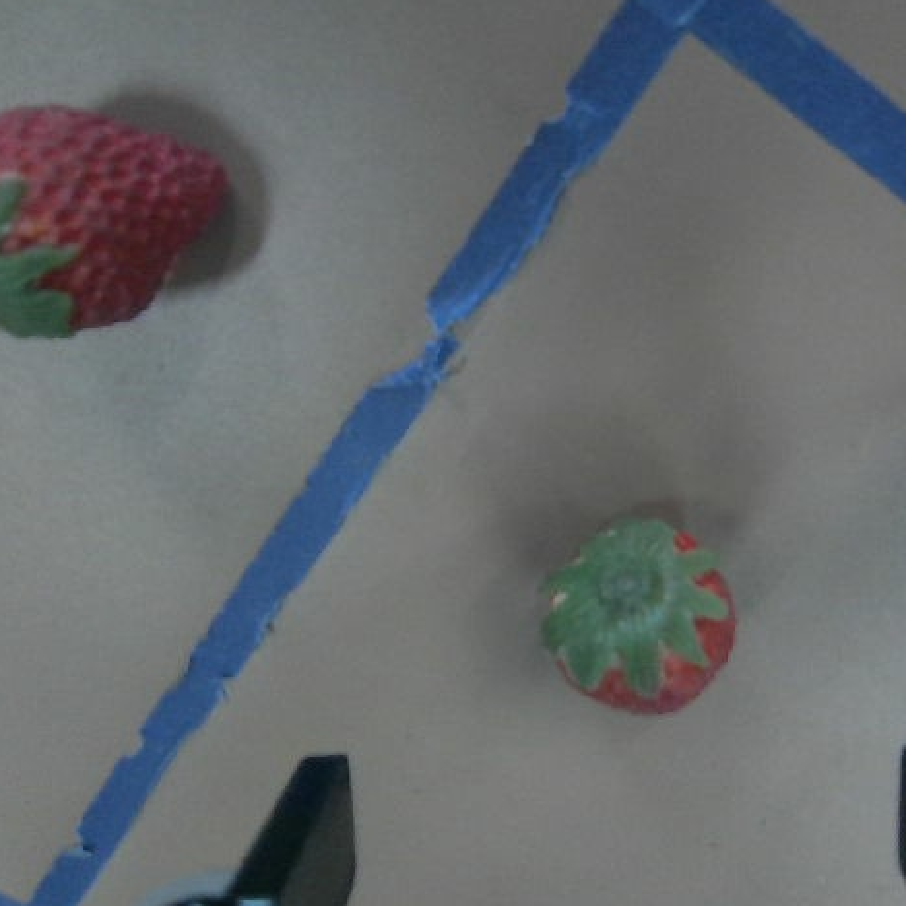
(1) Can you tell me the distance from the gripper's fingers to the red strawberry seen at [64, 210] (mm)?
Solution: 124
